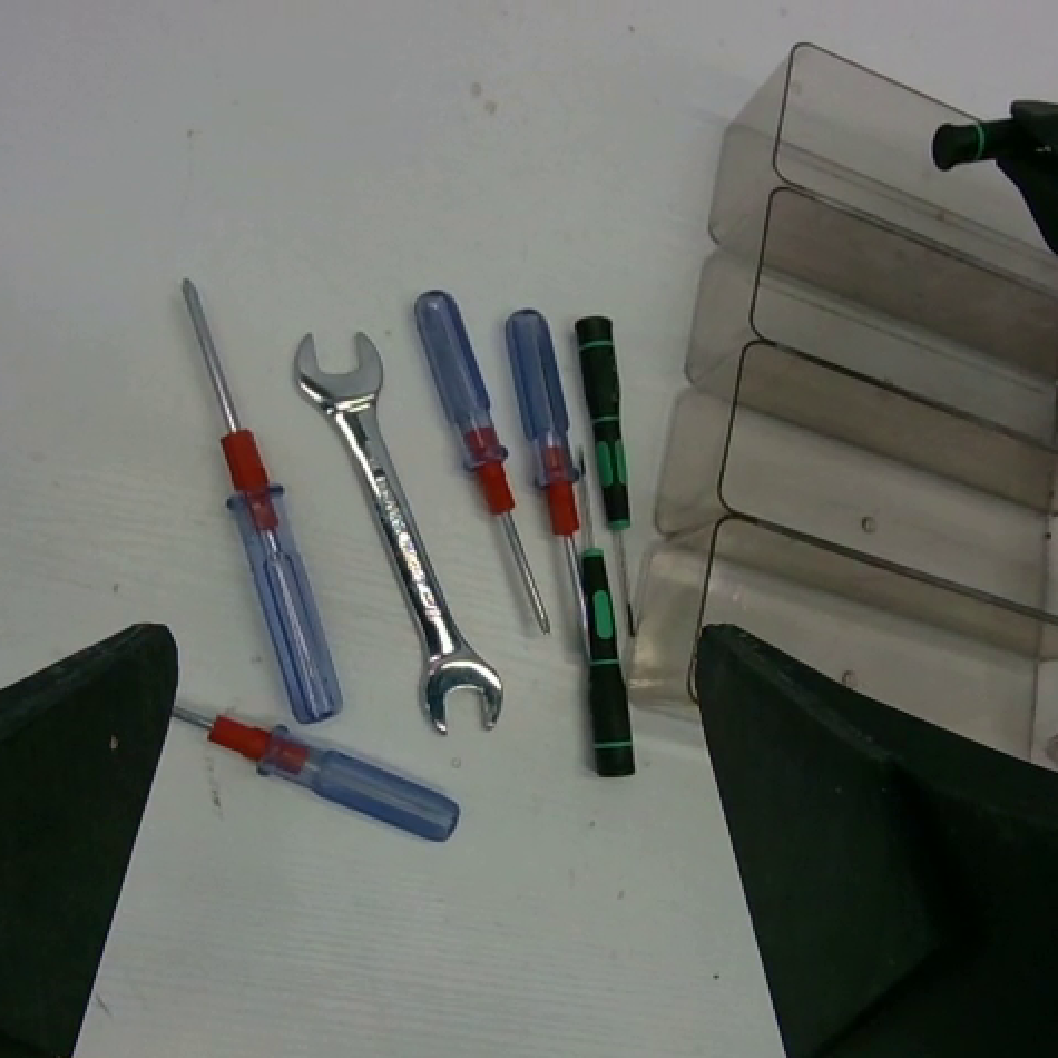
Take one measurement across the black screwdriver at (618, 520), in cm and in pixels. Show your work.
True size ≈ 14.5 cm
Edges: (592, 316), (634, 634)
Size in pixels = √((634 - 592)² + (634 - 316)²) = 321 px
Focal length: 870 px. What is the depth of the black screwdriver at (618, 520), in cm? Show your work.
Distance from the camera = focal length × true size / size in pixels = 870 × 14.5 / 321 = 39.3 cm
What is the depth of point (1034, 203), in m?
0.36
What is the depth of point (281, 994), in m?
0.33
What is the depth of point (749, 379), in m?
0.40
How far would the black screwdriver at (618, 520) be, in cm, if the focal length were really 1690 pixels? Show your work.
Distance from the camera = focal length × true size / size in pixels = 1690 × 14.5 / 321 = 76.3 cm
